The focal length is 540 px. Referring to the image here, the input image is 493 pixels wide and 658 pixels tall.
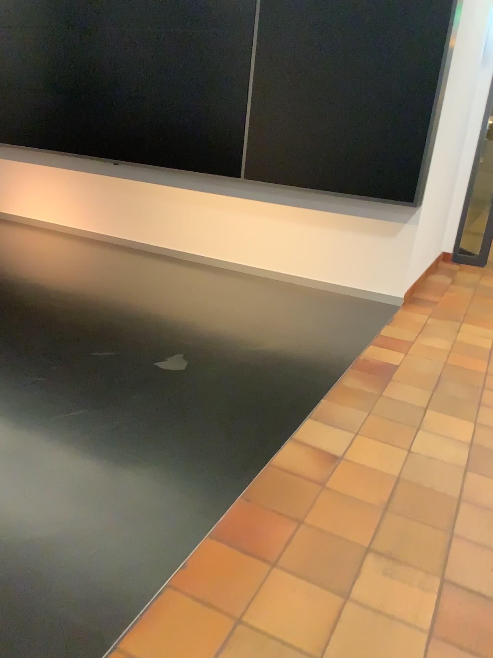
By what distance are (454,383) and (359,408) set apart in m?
0.77

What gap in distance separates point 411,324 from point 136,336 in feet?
6.95

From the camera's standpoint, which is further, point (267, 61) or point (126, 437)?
point (267, 61)

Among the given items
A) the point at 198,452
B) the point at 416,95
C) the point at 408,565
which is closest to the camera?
the point at 408,565

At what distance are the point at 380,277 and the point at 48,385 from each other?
9.92 ft

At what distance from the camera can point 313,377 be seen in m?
3.18

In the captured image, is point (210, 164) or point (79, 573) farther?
point (210, 164)

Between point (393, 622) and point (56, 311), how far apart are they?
300 centimetres

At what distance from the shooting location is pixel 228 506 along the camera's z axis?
2.03 m

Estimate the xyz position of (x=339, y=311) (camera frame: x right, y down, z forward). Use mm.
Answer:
(757, -87, 4410)

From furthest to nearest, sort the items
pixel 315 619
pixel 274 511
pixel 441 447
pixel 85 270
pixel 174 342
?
pixel 85 270 > pixel 174 342 > pixel 441 447 > pixel 274 511 > pixel 315 619

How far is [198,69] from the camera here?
4.77 m

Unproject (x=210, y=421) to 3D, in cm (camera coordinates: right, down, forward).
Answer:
(-17, 48, 260)

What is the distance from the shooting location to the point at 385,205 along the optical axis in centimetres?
438

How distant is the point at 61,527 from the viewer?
1836 mm

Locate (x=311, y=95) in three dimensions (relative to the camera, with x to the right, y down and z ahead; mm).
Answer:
(521, -1811, 4355)

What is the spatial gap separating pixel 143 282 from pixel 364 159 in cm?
207

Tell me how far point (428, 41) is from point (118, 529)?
3811 millimetres

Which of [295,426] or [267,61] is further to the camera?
[267,61]

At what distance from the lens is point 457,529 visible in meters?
2.02

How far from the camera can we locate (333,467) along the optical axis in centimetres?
233

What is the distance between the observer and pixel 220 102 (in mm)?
4742

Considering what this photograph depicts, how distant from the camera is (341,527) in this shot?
1974 millimetres
